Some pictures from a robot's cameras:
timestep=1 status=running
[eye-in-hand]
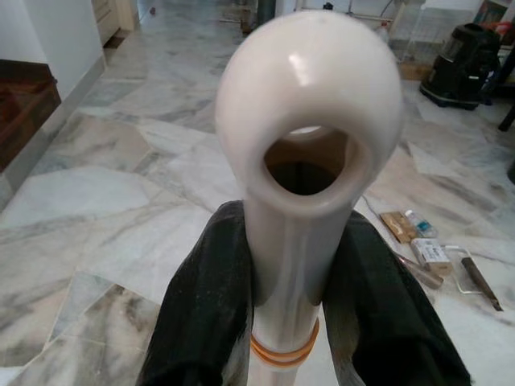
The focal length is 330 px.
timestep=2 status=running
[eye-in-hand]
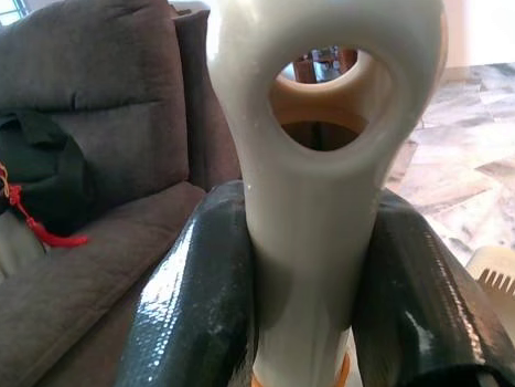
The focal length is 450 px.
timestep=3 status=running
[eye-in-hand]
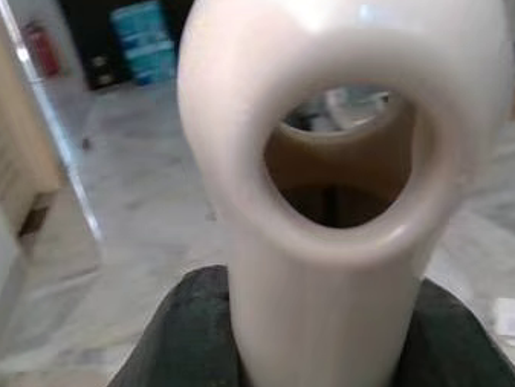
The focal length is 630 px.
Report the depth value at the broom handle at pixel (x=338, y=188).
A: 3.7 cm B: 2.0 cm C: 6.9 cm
C
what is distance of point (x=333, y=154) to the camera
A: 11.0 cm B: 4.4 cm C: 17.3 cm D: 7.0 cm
D
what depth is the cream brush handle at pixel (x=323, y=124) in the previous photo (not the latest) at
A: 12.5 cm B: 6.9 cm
B
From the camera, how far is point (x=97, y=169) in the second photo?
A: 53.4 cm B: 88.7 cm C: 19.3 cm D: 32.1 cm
B
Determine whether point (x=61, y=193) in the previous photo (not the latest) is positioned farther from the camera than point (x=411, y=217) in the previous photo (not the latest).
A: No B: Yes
B
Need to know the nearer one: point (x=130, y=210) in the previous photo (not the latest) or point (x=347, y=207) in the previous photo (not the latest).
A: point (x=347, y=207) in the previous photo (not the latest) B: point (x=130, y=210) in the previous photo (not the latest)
A
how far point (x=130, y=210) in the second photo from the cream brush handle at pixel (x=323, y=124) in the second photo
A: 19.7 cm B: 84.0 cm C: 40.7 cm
B
